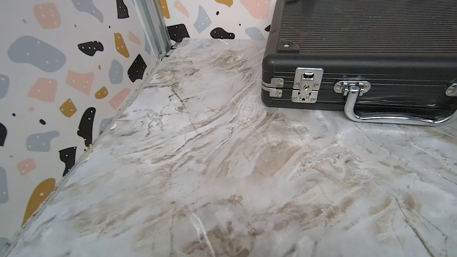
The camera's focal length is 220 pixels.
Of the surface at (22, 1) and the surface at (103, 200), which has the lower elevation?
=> The surface at (103, 200)
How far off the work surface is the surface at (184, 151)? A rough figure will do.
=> About 0 inches
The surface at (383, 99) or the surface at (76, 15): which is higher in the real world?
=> The surface at (76, 15)
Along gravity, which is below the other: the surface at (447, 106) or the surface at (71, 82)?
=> The surface at (447, 106)
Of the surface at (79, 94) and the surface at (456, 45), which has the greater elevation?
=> The surface at (456, 45)
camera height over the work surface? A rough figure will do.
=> About 7 inches
